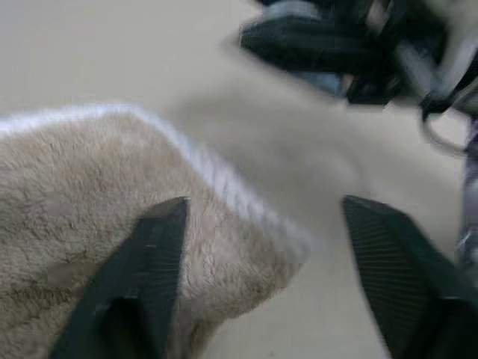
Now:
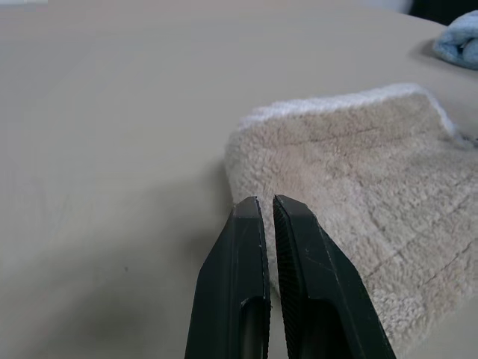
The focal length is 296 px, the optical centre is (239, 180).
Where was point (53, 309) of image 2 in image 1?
out of view
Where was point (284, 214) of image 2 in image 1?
on the gripper
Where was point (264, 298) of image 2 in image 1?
on the gripper
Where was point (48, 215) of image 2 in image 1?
out of view
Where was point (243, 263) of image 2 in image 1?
on the gripper
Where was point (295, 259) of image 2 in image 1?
on the gripper
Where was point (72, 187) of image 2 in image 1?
out of view
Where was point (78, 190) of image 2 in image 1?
out of view
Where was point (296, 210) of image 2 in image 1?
on the gripper
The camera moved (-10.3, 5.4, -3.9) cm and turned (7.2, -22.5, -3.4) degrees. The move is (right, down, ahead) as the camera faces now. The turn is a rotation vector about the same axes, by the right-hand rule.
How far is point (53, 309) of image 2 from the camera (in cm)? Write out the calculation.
Match in image 1: out of view, so can't triangulate
Estimated depth ≈ 11.7 cm
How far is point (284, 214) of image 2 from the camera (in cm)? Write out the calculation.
Match in image 1: it moves with the camera, so can't triangulate
Estimated depth ≈ 8.0 cm
